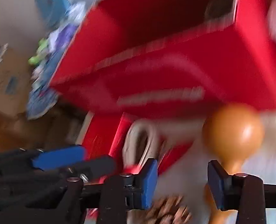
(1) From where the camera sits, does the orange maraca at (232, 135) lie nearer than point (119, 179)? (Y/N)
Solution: N
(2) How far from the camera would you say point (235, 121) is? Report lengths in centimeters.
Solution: 18.7 cm
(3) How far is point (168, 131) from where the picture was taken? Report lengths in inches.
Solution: 11.4 in
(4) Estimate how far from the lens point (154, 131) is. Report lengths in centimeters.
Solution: 29.4 cm
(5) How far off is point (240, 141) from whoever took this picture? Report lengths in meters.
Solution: 0.182 m
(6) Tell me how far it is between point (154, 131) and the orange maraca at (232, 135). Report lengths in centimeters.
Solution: 12.4 cm
